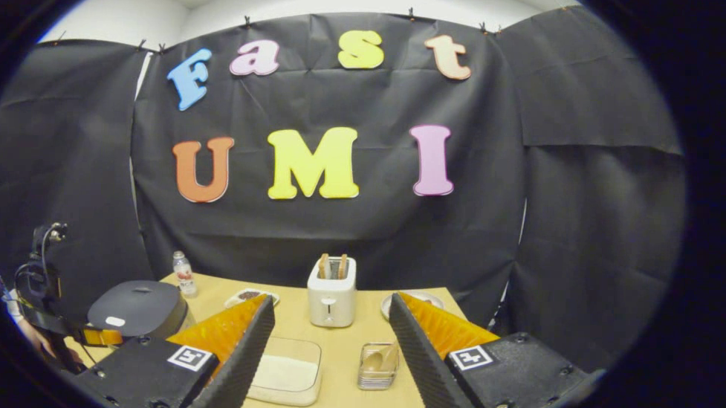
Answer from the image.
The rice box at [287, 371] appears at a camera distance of 37 cm.
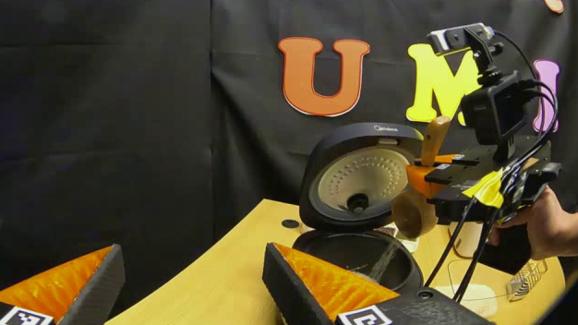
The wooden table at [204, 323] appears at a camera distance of 44 cm.
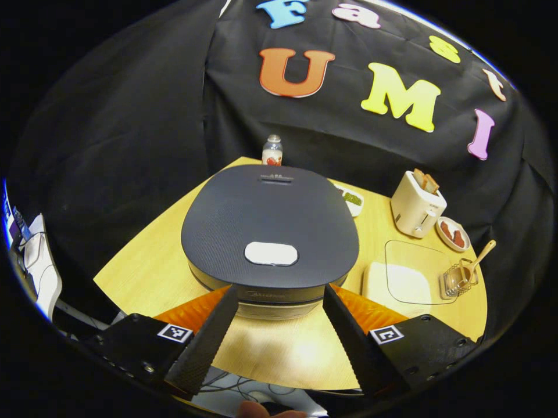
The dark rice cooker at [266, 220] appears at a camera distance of 21 cm.
